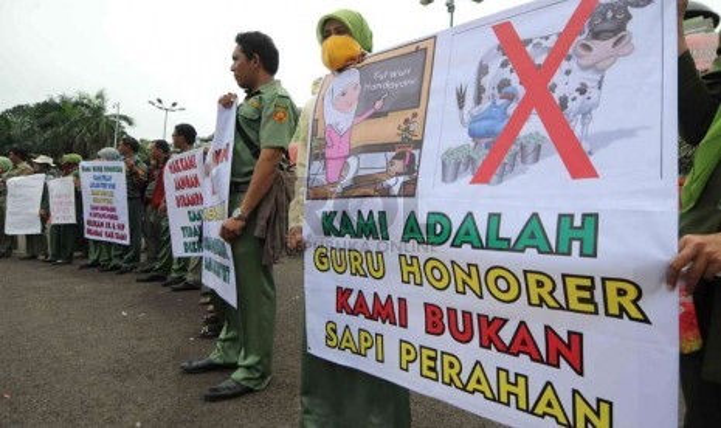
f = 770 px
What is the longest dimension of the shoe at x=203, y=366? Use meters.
Looks like 0.28 meters.
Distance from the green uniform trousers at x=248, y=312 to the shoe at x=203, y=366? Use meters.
Roughly 0.52 meters in a straight line.
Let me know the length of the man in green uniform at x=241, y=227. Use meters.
About 1.62 meters, I think.
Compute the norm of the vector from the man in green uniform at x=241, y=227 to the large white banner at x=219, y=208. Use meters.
Best guess: 0.18 meters.
